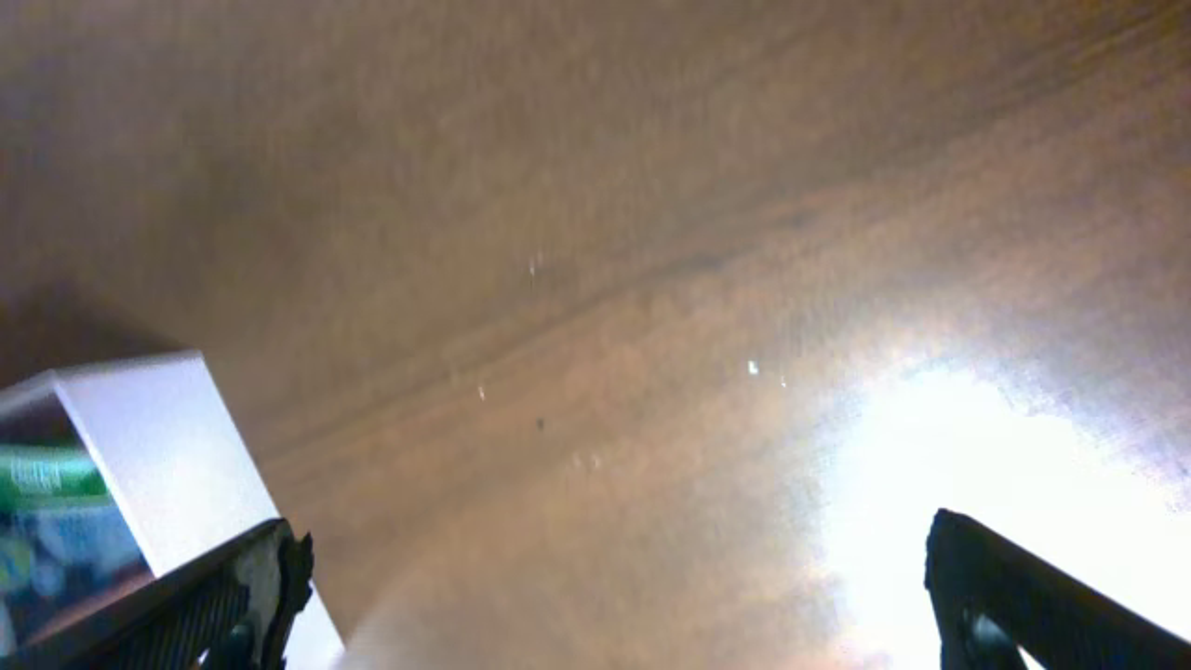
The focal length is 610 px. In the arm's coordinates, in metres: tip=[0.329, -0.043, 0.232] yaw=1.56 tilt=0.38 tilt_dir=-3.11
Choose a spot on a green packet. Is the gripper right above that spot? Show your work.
Green packet: at (51, 477)
Where the gripper would land: (599, 373)
Error right in the picture ~ -0.233 m
Error up in the picture ~ -0.038 m
Picture right, in the arm's axes = (cos(yaw), sin(yaw)) = (cos(1.56), sin(1.56)) = (0.011, 1.000)
Picture up, in the arm's axes = (-sin(yaw), cos(yaw)) = (-1.000, 0.011)
Move = error right * picture right + error up * picture up = -0.233 * (0.011, 1.000) + (-0.038) * (-1.000, 0.011) = (0.035, -0.233) m
Goal = tip + move = (0.329, -0.043) + (0.035, -0.233) = (0.364, -0.276) m
Distance to move = sqrt(0.035**2 + (-0.233)**2) = 0.236 m
Lined up (within 0.02 m)? 0.236 >= 0.02, so no
